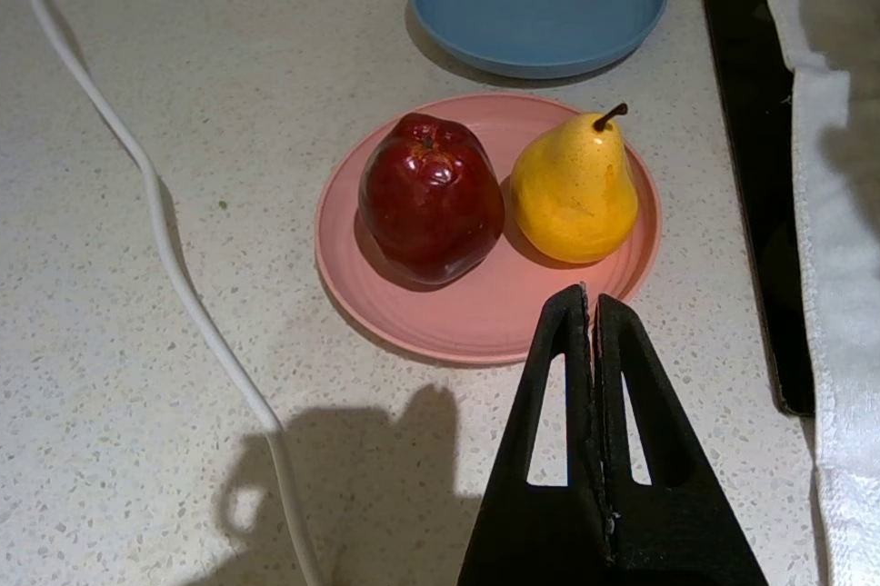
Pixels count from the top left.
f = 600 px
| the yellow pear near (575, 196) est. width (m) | 0.062 |
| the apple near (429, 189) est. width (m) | 0.065 |
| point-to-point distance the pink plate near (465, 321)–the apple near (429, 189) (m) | 0.076 |
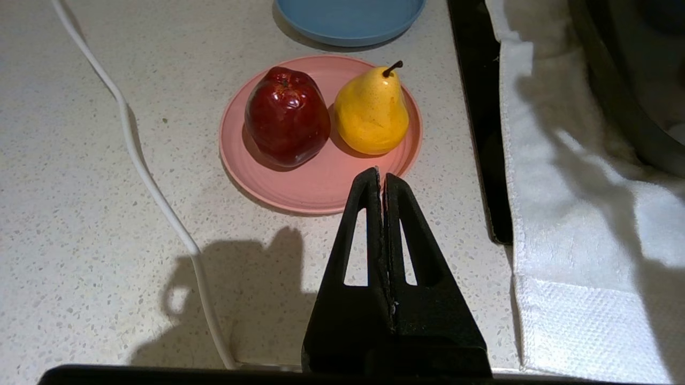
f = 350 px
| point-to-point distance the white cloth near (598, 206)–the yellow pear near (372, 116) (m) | 0.218 |
